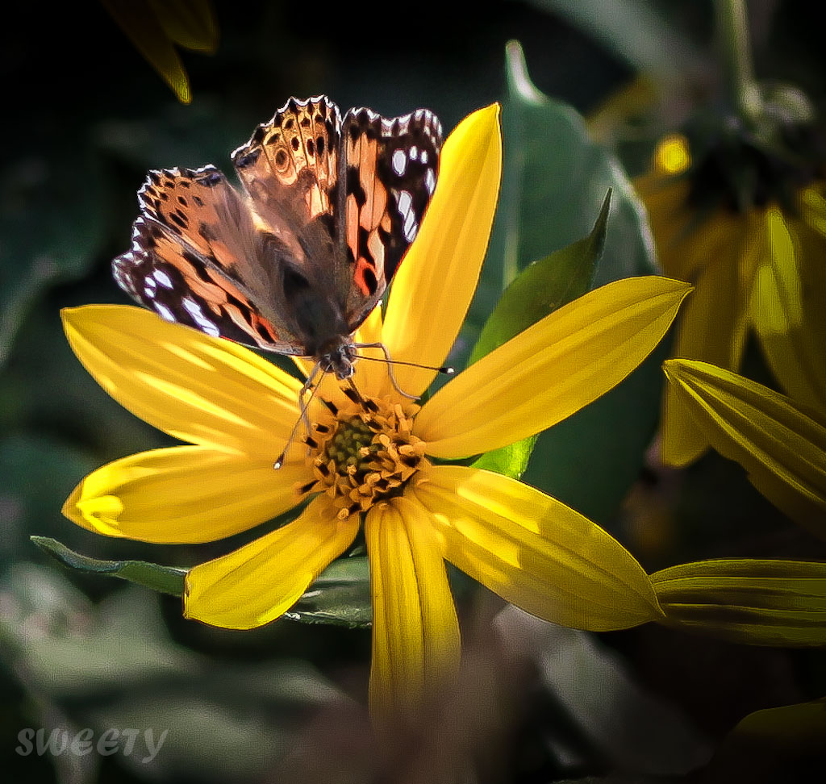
Depth of the yellow flower at (381, 448) from the viewer in inches? Answer: Its depth is about 6.3 in.
What's the distance from my viewpoint to the green leaf at (559, 220) in inches? Answer: 6.9 in, roughly.
closest to cam between the yellow petal at (447, 252) and the spot at pixel (794, 113)? Answer: The yellow petal at (447, 252) is closest.
Report the point-to-point distance between the green leaf at (559, 220) and the yellow petal at (447, 252). (Unit: inches) Answer: Somewhere around 1.0 in.
Compute the depth of the spot at pixel (289, 544) in camera coordinates. (Unit: inches) Answer: It's 5.9 in away.
I want to know how far the spot at pixel (817, 396) is from the camera. (Unit: inches) Answer: It's about 5.9 in away.
Depth of the spot at pixel (63, 439) from the viewer in inches? Answer: Estimated at 8.4 in.
